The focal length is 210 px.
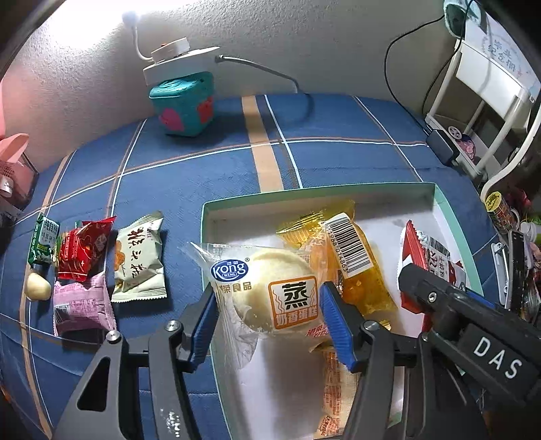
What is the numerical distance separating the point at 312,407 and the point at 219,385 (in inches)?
3.23

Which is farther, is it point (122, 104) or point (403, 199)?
point (122, 104)

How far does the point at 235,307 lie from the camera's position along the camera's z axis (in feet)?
0.326

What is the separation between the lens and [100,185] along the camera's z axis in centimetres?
23.1

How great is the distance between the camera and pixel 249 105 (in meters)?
0.317

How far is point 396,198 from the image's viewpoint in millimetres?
220

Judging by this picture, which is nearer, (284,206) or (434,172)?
(284,206)

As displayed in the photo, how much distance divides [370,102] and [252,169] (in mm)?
344

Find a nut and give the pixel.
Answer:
[37, 286]

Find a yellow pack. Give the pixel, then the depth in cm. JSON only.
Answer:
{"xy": [355, 264], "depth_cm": 14.0}

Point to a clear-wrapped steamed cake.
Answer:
(270, 288)

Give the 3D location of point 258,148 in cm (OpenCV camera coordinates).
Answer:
(-1.5, -10.9, 25.6)

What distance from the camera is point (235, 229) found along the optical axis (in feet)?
0.649

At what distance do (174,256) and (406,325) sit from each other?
0.241 metres

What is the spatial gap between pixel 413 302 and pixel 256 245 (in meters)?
0.141

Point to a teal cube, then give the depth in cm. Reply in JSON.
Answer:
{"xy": [184, 105], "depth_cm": 22.2}

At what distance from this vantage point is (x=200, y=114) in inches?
9.96

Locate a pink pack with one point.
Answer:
(80, 304)

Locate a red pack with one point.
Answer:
(83,250)

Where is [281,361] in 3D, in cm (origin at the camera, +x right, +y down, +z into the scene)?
(1.0, 10.7, 14.8)

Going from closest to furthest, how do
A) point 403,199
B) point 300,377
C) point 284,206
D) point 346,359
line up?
point 346,359
point 300,377
point 284,206
point 403,199

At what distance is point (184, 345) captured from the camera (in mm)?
67

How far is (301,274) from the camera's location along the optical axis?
0.117 metres
